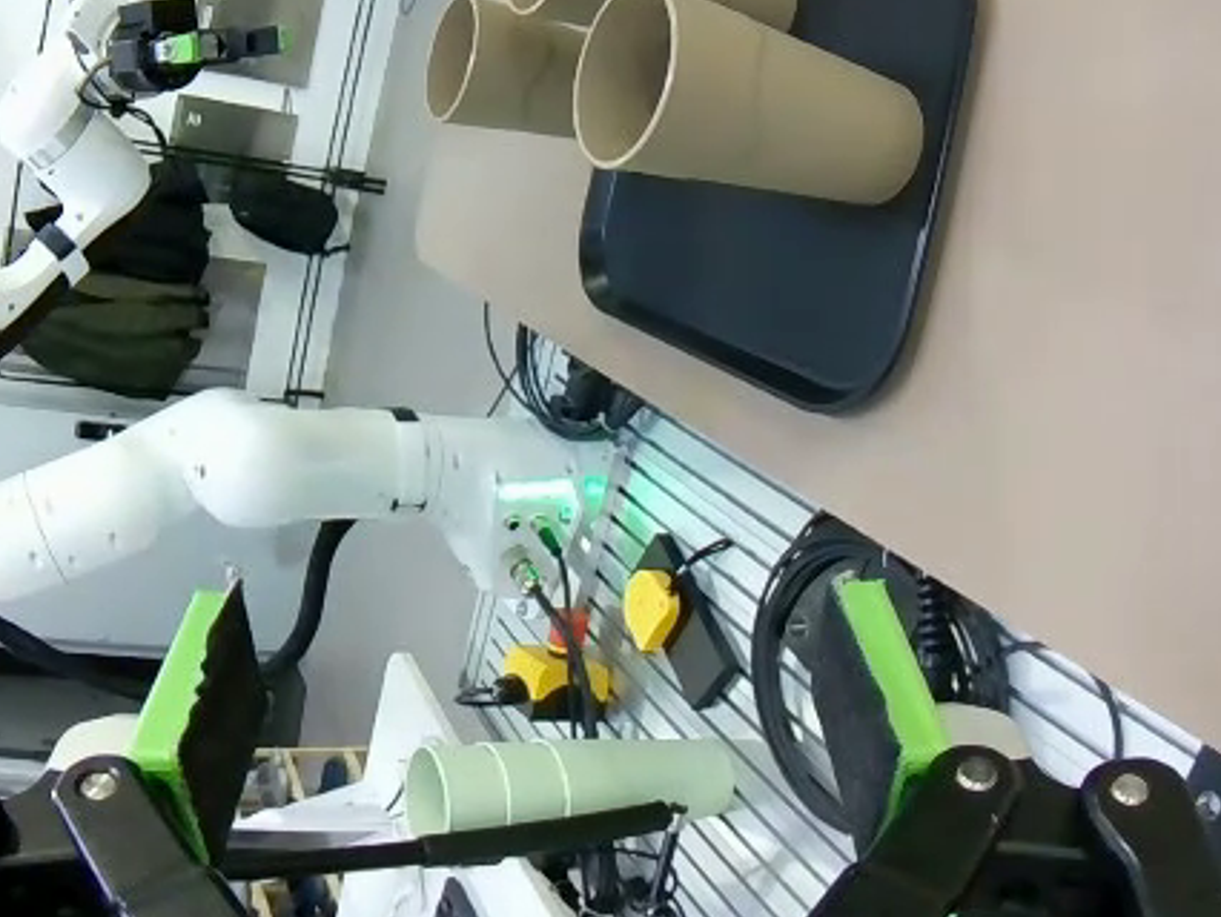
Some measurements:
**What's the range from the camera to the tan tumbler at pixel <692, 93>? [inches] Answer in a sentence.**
The tan tumbler at pixel <692, 93> has a depth from the camera of 16.2 inches.

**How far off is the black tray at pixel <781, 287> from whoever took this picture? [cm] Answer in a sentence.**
Seen from the camera, the black tray at pixel <781, 287> lies at a depth of 57.6 centimetres.

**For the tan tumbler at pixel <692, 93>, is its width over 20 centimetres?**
No.

